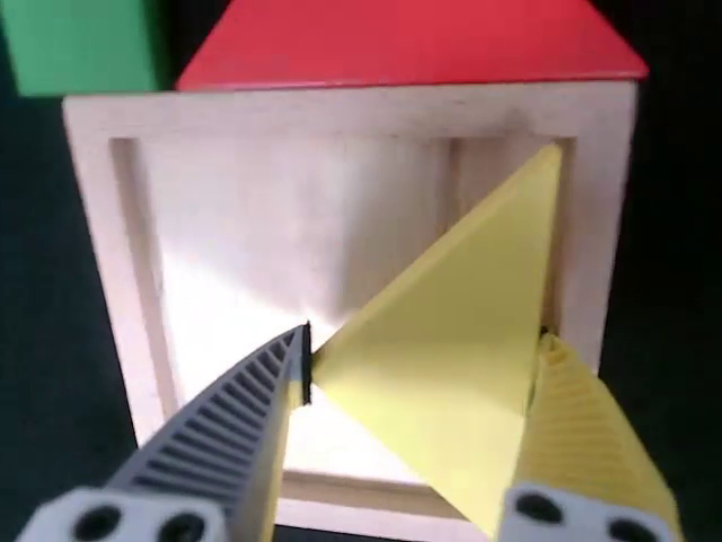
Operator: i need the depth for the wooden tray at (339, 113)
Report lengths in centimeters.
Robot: 11.3 centimetres
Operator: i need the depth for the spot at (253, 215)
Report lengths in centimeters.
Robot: 12.5 centimetres
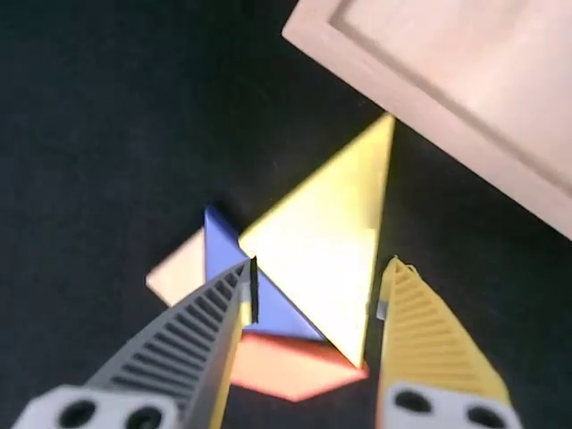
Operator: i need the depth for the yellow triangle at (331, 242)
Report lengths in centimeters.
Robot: 14.9 centimetres
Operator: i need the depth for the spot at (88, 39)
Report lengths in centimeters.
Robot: 13.8 centimetres
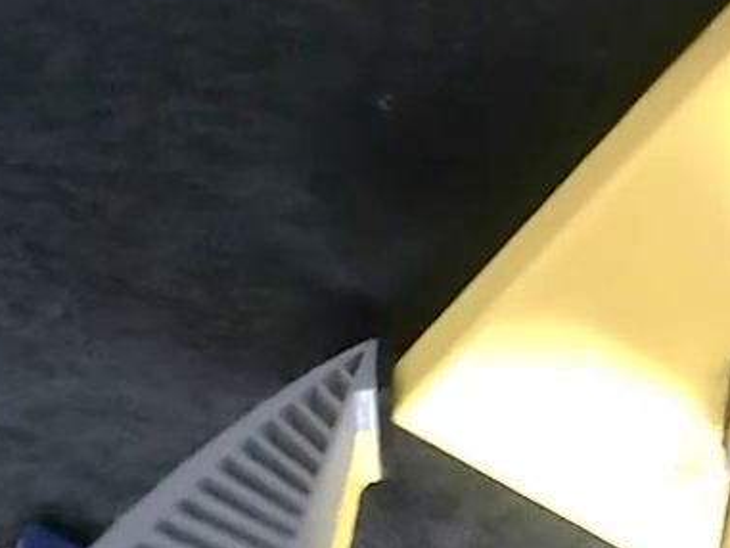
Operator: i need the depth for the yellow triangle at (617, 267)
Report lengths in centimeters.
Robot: 11.4 centimetres
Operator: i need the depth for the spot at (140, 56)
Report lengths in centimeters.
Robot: 11.5 centimetres
